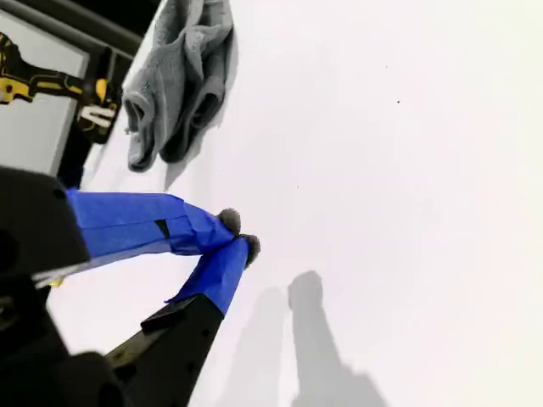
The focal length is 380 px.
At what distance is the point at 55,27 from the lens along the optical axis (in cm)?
136.5

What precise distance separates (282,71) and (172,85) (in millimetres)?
88

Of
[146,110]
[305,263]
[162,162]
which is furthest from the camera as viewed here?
[162,162]

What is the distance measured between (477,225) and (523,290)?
0.020m

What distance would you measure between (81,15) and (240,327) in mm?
1598

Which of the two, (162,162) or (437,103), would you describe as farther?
(162,162)

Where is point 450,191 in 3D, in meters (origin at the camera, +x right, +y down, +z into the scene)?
(0.053, -0.004, 0.115)

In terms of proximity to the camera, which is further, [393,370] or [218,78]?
[218,78]

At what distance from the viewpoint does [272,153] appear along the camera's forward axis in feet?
0.654

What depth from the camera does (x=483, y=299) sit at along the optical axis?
10.0cm

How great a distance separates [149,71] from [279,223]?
14.6 centimetres

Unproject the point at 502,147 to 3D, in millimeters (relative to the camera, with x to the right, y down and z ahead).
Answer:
(63, -15, 106)

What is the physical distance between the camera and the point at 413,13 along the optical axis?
14.5 centimetres

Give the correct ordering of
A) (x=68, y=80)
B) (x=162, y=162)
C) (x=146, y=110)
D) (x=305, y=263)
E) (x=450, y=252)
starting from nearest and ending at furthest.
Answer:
(x=450, y=252), (x=305, y=263), (x=146, y=110), (x=162, y=162), (x=68, y=80)

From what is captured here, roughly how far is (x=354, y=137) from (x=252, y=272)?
8.0 centimetres

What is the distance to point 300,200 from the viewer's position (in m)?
0.171

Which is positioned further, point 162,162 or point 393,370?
point 162,162

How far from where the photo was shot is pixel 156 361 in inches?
3.24

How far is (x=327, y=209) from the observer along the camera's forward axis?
6.11 inches

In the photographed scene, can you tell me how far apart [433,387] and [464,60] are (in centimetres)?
9.9

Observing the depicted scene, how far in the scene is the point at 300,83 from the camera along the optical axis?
0.639 ft

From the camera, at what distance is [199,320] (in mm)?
98

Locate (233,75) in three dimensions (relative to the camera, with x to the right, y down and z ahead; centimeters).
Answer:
(-2.8, -8.8, 26.5)
